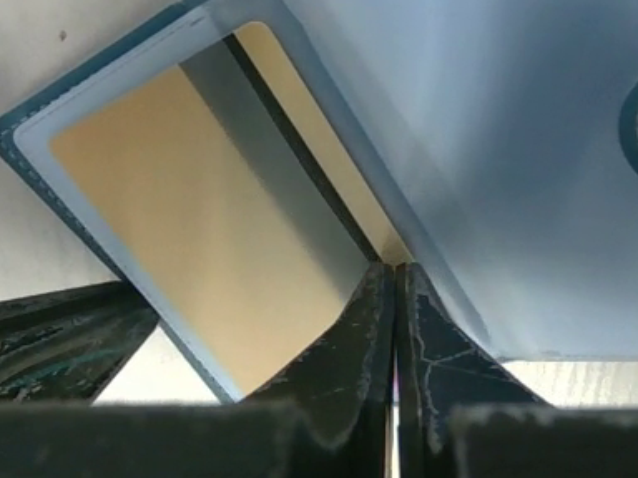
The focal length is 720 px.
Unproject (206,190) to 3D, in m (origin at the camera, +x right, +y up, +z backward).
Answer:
(-0.022, 0.010, -0.149)

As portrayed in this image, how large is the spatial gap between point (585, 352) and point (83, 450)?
130mm

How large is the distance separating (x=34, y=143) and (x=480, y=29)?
94 mm

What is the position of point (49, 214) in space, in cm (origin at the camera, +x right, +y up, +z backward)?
(-6.3, 0.6, -17.9)

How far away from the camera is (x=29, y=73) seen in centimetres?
15.8

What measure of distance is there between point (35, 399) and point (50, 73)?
0.221 ft

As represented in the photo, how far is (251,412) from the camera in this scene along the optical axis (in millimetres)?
36

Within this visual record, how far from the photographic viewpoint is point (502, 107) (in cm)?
12.3

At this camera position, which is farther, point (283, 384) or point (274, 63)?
point (274, 63)

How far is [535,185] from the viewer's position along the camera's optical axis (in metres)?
0.129

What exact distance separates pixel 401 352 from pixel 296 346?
0.225 feet

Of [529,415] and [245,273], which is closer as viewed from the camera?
[529,415]

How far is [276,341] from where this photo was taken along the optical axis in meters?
0.165

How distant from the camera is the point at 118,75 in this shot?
144 millimetres

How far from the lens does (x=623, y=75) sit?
11.0 cm

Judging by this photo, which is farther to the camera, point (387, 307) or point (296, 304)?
point (296, 304)

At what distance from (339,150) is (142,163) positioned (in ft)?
0.135

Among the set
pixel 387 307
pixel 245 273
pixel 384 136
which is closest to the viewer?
pixel 387 307

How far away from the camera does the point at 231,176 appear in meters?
0.146

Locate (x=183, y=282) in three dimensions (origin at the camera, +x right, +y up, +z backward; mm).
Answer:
(-29, -9, -162)

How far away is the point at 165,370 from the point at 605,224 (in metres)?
0.123

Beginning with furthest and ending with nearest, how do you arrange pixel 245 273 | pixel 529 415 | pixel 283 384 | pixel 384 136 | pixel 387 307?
pixel 245 273 → pixel 384 136 → pixel 387 307 → pixel 283 384 → pixel 529 415

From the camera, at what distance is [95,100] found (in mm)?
146
